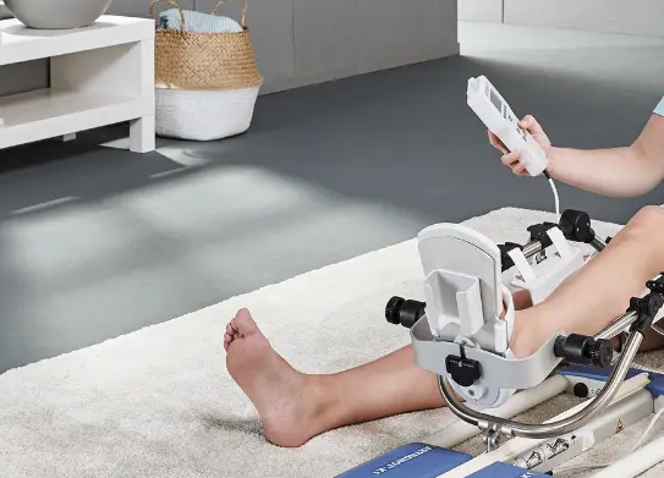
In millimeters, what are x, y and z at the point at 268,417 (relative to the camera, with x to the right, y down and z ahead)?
(-104, 291, 2806)

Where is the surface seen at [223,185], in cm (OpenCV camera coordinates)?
(-31, -16, 491)

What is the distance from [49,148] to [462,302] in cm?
319

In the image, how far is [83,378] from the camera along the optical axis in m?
3.18

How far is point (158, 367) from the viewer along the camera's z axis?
10.6ft

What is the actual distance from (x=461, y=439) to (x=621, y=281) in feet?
1.21

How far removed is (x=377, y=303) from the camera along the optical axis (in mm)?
3672

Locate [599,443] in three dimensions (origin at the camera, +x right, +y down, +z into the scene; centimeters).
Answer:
(44, 34, 282)

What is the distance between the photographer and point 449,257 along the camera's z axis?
7.92 feet

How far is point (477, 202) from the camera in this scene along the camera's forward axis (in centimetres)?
466

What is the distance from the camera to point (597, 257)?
9.37ft

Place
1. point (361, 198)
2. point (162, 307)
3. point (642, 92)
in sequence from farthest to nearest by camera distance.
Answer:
1. point (642, 92)
2. point (361, 198)
3. point (162, 307)

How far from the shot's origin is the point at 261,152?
5369mm

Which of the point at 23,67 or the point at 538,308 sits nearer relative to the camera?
the point at 538,308

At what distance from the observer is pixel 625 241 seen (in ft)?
9.38

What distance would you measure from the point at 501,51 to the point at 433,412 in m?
4.74

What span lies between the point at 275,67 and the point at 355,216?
2074mm

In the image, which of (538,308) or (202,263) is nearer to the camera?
(538,308)

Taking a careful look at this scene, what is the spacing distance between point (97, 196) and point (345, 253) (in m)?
0.92

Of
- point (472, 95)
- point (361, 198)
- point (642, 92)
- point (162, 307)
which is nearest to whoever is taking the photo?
point (472, 95)

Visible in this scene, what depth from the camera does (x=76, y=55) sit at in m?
5.42

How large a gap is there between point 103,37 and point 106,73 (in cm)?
30

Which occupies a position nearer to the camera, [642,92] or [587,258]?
[587,258]
